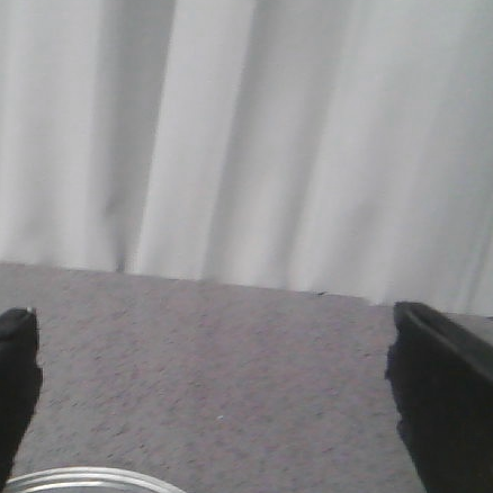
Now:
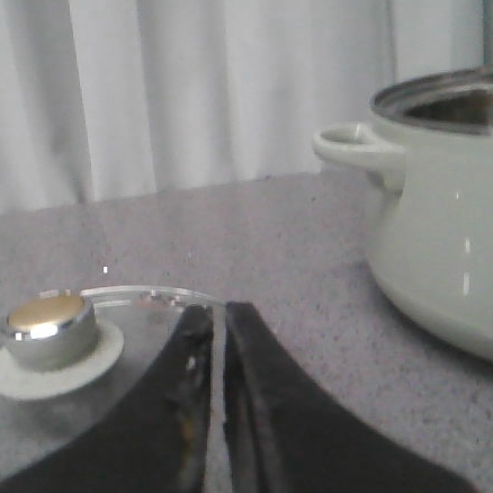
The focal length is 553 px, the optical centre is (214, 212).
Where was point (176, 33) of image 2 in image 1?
[266, 126]
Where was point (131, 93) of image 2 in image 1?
[201, 179]
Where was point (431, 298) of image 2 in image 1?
out of view
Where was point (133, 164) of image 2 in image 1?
[184, 247]
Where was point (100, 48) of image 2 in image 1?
[181, 127]
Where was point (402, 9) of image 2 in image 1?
out of view
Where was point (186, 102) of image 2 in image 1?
[257, 198]
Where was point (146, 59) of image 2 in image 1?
[227, 148]
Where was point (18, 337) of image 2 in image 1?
out of view
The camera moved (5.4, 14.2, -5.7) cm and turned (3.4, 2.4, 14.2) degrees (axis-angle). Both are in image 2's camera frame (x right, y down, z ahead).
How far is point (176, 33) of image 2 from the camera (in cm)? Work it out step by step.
Same point in image 1: (266, 126)
Lens distortion: small
Corrected for the turn = (266, 126) rotated by (-3.4, -2.4, -14.2) degrees = (224, 152)
Parallax in y = 152 − 33 = 119 px
Pixels from centre = 152 − 212 = -60 px
Depth = (focal length × move down − pixels from centre × move ahead) / parallax = (553 × 14.2 − (-60) × (-5.7)) / 119 = (7852.6 − 342) / 119 = 7510.6 / 119 = 63.1 cm
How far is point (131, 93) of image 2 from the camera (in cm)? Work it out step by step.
Same point in image 1: (201, 179)
Lens distortion: small
Corrected for the turn = (201, 179) rotated by (-3.4, -2.4, -14.2) degrees = (174, 219)
Parallax in y = 219 − 93 = 126 px
Pixels from centre = 219 − 212 = 7 px
Depth = (focal length × move down − pixels from centre × move ahead) / parallax = (553 × 14.2 − 7 × (-5.7)) / 126 = (7852.6 − (-39.9)) / 126 = 7892.5 / 126 = 62.6 cm
